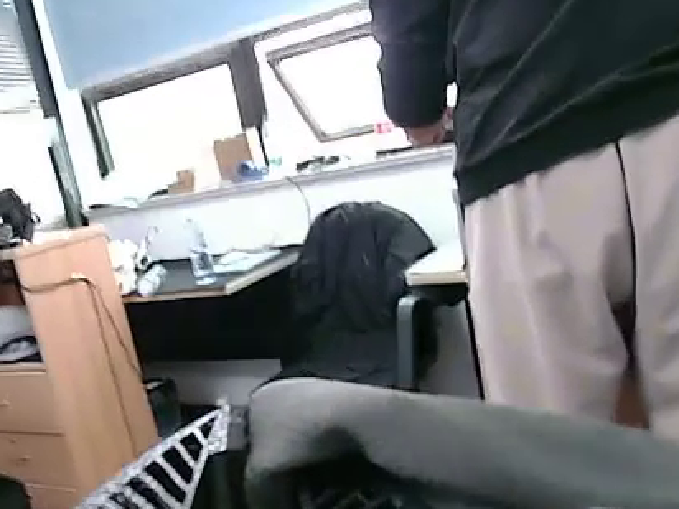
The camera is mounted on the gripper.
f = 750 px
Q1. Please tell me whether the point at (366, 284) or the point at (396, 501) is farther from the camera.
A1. The point at (366, 284).

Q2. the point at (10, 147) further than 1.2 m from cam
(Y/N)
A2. Y.

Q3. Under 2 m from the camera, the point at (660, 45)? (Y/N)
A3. Y.

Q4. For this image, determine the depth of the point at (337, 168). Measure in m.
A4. Approx. 2.2 m.

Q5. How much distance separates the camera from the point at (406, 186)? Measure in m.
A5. Approx. 2.1 m.

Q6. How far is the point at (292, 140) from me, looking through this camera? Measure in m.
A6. Approx. 2.3 m.

